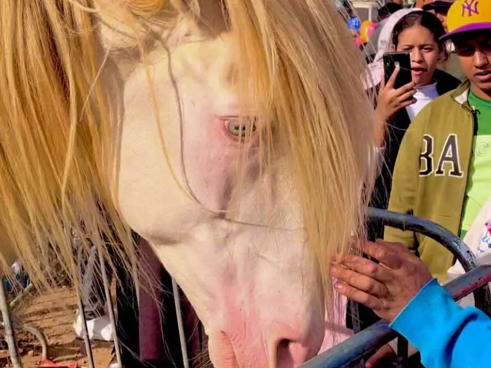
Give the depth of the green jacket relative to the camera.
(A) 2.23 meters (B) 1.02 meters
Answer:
(A) 2.23 meters
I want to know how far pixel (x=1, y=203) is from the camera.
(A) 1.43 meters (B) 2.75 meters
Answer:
(A) 1.43 meters
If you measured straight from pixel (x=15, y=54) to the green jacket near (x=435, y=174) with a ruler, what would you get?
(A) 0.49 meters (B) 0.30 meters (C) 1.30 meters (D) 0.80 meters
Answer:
(C) 1.30 meters
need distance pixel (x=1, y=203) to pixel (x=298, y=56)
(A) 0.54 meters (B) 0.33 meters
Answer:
(A) 0.54 meters
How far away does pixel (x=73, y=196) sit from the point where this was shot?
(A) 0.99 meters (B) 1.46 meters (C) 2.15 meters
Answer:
(B) 1.46 meters
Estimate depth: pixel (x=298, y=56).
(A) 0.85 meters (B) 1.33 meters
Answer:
(B) 1.33 meters
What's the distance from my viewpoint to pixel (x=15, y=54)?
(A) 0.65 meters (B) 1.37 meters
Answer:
(B) 1.37 meters
